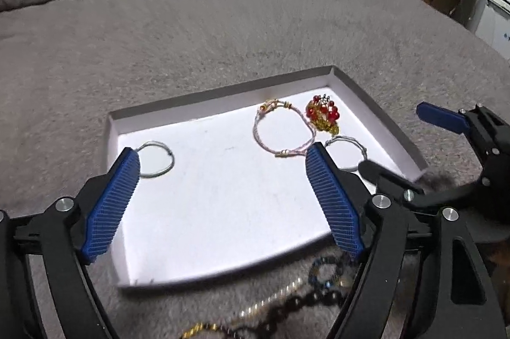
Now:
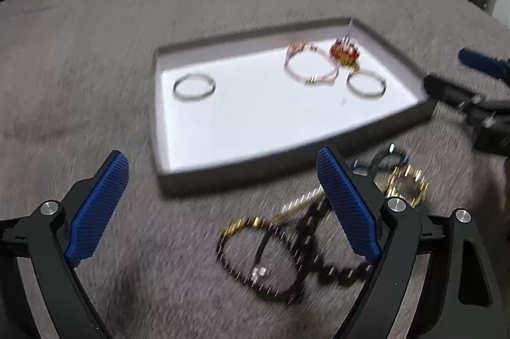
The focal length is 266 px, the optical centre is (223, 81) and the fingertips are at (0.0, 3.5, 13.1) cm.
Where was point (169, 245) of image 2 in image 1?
out of view
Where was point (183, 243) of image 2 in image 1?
out of view
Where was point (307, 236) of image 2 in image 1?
out of view
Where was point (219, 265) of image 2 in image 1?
out of view
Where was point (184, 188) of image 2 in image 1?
[141, 291]
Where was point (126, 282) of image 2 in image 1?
out of view
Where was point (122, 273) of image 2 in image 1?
out of view
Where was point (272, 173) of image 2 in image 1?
[232, 277]
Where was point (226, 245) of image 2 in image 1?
out of view
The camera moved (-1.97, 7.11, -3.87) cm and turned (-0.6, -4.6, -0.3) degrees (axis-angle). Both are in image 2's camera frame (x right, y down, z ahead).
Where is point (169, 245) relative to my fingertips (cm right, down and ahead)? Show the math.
In image 1: out of view, so can't triangulate
Depth ≈ 15.4 cm
Right of the camera ≈ -3.7 cm
Down from the camera ≈ 11.2 cm
Offset = (right, down, depth) - fingertips = (-3.7, 11.2, 15.4) - (0.0, 3.5, 13.1) = (-3.7, 7.7, 2.3) cm
If I closed now, would that point be between the fingertips? no
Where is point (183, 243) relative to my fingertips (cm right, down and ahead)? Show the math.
In image 1: out of view, so can't triangulate
Depth ≈ 15.5 cm
Right of the camera ≈ -2.8 cm
Down from the camera ≈ 11.0 cm
Offset = (right, down, depth) - fingertips = (-2.8, 11.0, 15.5) - (0.0, 3.5, 13.1) = (-2.8, 7.5, 2.4) cm
If I closed now, would that point be between the fingertips? no
